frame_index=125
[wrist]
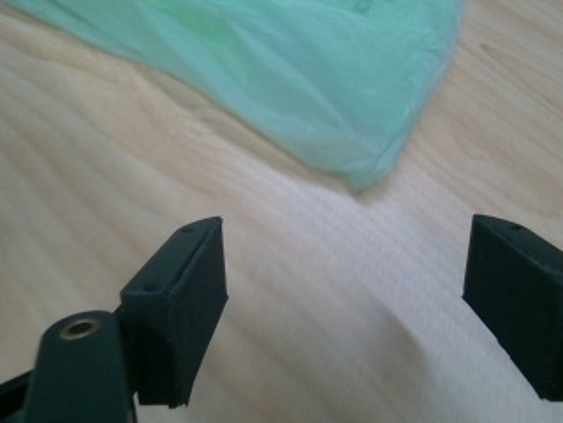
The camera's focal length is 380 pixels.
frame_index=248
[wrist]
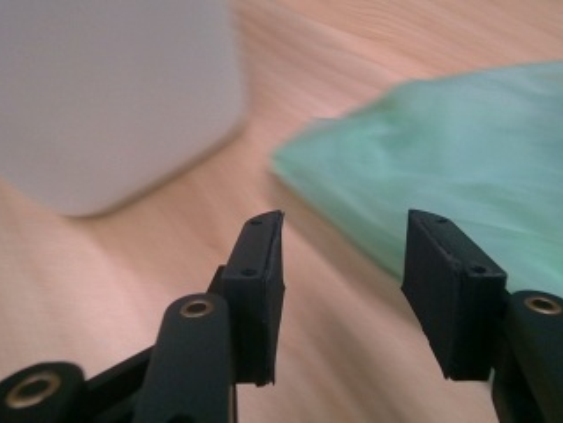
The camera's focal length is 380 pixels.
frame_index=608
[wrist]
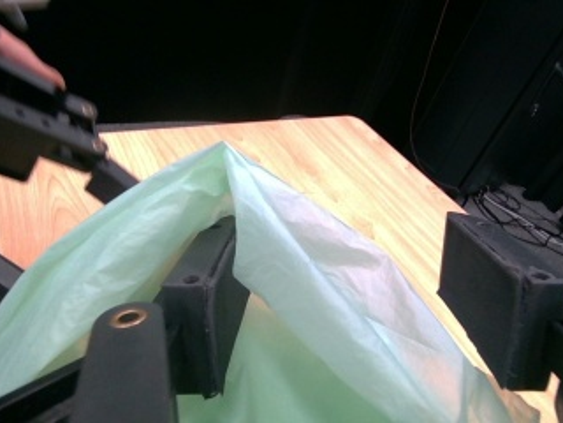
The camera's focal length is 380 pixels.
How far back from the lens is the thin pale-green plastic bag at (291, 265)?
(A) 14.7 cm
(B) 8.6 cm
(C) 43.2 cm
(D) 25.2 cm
B
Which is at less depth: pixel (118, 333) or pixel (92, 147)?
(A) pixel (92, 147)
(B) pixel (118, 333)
B
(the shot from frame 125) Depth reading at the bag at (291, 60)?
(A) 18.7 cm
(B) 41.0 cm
A
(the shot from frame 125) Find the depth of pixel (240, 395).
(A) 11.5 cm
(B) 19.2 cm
A
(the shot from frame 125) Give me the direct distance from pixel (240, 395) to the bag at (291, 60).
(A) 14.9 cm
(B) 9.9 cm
A
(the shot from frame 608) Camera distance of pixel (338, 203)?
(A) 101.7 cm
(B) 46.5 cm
B
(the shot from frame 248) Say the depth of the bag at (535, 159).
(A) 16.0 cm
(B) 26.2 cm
A
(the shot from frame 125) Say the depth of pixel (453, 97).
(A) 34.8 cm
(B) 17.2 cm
B
